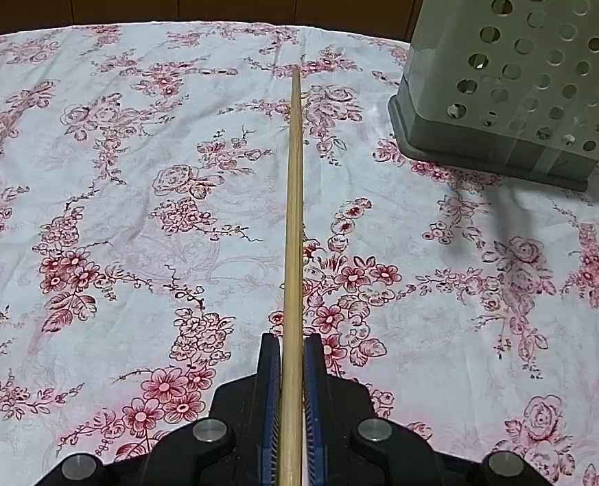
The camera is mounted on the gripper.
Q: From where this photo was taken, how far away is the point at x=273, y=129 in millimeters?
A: Approx. 205 millimeters.
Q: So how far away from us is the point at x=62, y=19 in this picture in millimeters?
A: Approx. 1136 millimeters.
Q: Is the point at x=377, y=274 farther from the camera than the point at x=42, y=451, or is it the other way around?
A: The point at x=377, y=274.
